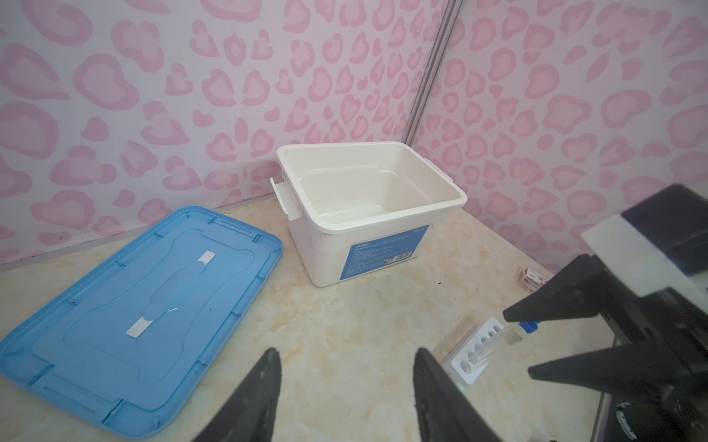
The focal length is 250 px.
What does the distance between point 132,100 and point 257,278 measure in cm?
34.1

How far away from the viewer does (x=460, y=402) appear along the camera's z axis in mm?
66

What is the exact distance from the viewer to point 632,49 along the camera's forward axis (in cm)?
49.8

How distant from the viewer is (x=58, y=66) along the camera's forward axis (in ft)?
1.092

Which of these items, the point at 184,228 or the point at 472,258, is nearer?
the point at 184,228

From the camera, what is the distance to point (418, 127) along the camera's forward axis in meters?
0.897

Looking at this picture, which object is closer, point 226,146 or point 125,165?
point 125,165

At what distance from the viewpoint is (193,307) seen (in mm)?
395

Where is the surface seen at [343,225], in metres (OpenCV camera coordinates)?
(-0.002, 0.007, 0.352)

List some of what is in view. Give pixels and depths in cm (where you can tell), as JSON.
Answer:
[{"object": "blue cap", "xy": [528, 327]}, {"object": "white six-hole rack", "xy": [460, 357], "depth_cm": 37.8}]

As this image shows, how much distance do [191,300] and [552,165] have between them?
863 millimetres

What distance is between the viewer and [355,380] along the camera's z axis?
37.2 centimetres

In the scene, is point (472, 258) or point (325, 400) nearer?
point (325, 400)

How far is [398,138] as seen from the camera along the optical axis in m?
0.904

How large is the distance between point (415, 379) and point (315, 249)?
325 mm

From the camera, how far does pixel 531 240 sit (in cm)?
72.3

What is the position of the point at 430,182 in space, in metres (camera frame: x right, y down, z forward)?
(0.192, -0.079, 0.550)

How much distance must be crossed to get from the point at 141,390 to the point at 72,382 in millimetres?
81
